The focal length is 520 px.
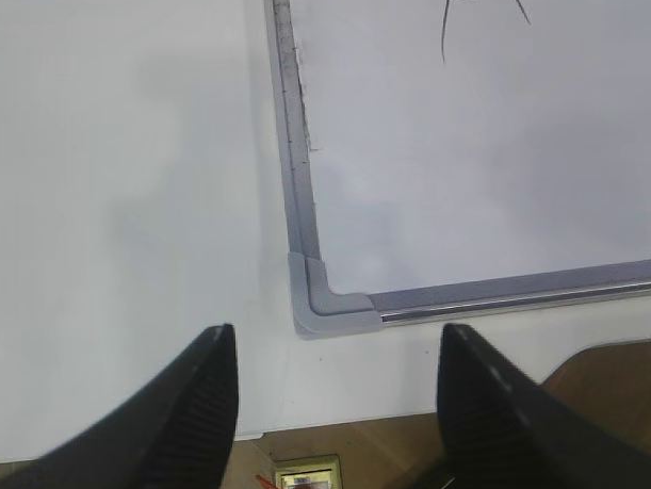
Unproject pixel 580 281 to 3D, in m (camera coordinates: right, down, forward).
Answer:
(0.138, 0.020, 0.287)

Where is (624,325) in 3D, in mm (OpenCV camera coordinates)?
(163, 44, 290)

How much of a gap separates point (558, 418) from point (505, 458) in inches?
0.40

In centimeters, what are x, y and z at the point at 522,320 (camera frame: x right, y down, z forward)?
(11.0, 4.2, 29.4)

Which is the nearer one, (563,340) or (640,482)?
(640,482)

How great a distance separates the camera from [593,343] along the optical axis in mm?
289

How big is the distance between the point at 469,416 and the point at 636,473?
0.04 m

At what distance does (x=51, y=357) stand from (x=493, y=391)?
269 millimetres

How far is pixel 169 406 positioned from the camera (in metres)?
0.07

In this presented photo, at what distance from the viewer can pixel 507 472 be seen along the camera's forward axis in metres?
0.08

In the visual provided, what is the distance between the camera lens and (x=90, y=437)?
75mm

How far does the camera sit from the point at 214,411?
71 millimetres

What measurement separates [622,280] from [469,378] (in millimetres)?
230

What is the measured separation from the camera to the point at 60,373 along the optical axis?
28.7cm

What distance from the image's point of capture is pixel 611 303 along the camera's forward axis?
0.29 m

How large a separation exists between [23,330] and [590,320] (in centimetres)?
31.1

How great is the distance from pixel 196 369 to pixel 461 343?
0.06 m

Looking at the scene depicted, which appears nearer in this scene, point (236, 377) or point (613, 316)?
point (236, 377)

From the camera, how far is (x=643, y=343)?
287 mm

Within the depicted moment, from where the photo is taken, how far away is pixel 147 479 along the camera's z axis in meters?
0.07

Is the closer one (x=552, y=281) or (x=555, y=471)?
(x=555, y=471)
